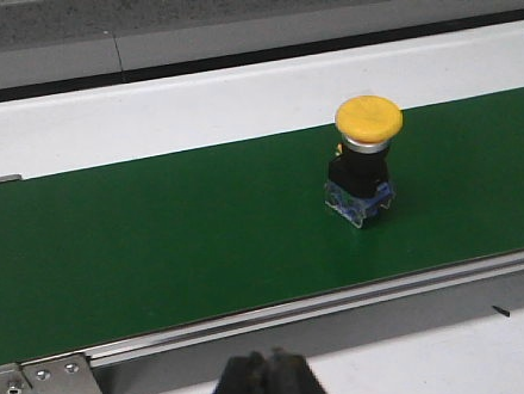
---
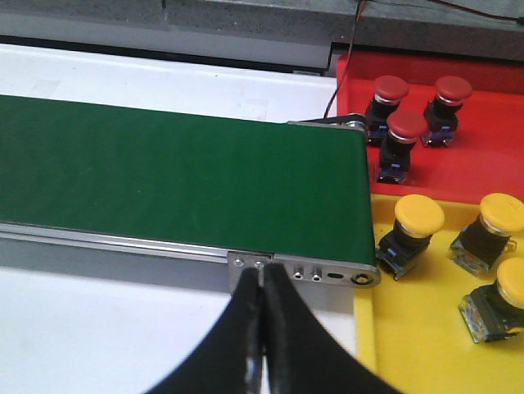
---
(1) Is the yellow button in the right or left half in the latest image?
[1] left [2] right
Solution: 2
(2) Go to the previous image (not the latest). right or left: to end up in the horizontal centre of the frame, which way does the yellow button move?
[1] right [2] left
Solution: 2
